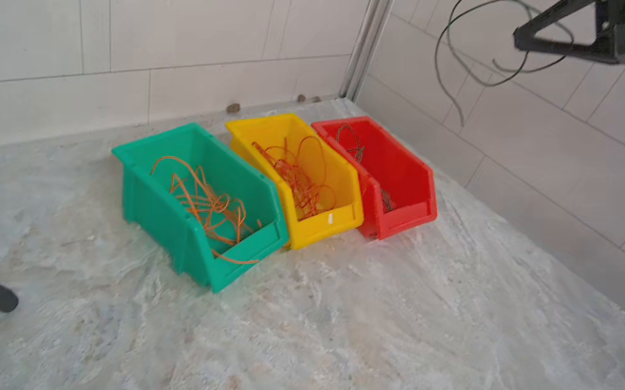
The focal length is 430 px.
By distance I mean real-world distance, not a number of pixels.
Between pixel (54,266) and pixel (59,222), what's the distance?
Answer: about 5.8 cm
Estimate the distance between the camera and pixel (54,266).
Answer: about 40.9 cm
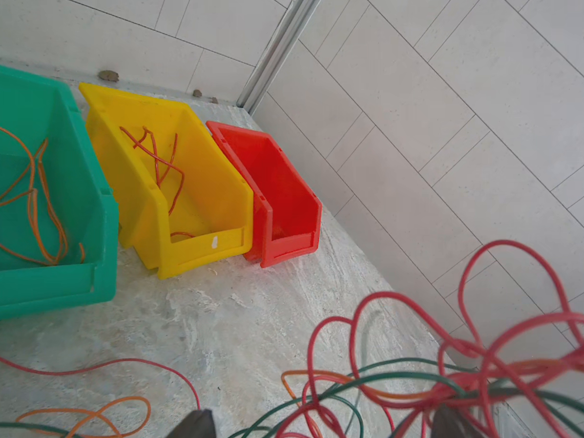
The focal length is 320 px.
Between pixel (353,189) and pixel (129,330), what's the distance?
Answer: about 48.5 cm
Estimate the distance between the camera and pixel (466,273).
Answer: about 55.3 cm
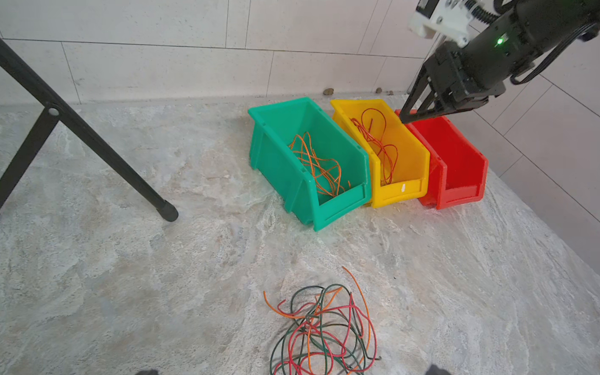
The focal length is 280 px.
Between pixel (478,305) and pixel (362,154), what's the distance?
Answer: about 26.3 cm
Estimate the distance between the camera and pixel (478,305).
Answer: about 39.9 cm
